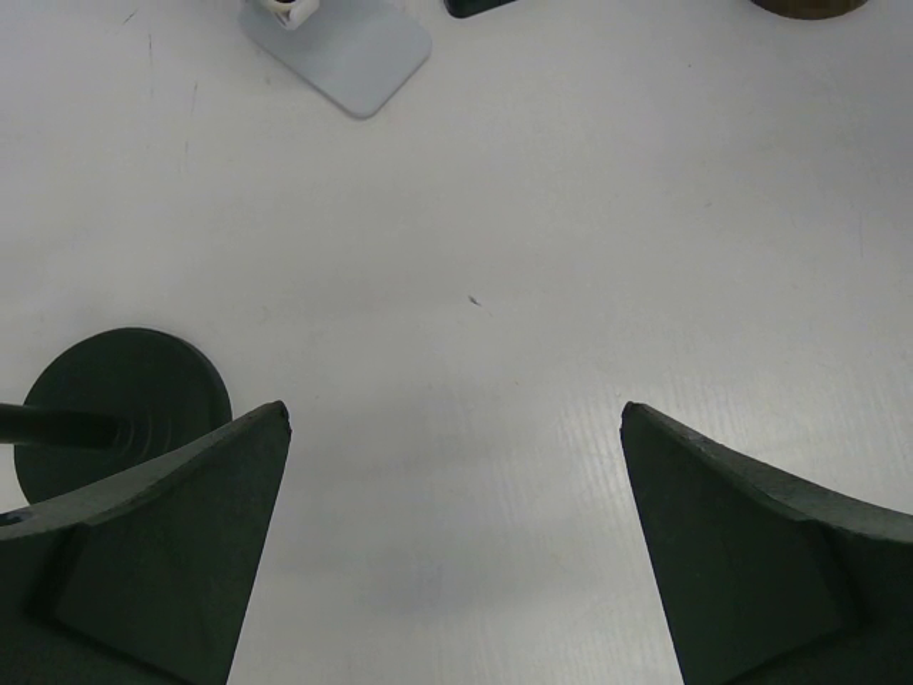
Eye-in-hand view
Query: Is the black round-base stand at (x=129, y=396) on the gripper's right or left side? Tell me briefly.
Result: Left, I think.
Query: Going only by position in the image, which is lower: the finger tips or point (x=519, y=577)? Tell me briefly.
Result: Point (x=519, y=577) is lower in the image.
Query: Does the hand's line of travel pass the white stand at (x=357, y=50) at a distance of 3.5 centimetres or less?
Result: no
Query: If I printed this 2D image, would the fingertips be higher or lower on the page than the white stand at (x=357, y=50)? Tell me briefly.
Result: In the 2D image, the fingertips appear lower than the white stand at (x=357, y=50).
